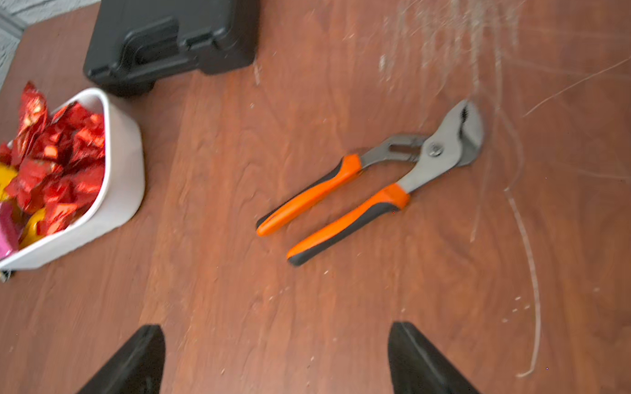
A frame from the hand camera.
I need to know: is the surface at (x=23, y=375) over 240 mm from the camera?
Yes
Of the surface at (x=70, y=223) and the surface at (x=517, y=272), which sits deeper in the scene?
The surface at (x=70, y=223)
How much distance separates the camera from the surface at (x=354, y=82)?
Roughly 301 mm
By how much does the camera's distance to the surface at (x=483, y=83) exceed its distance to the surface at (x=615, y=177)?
Roughly 37 mm
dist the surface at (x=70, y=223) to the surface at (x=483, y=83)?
Roughly 404 mm
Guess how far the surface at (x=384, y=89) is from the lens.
Roughly 290 mm
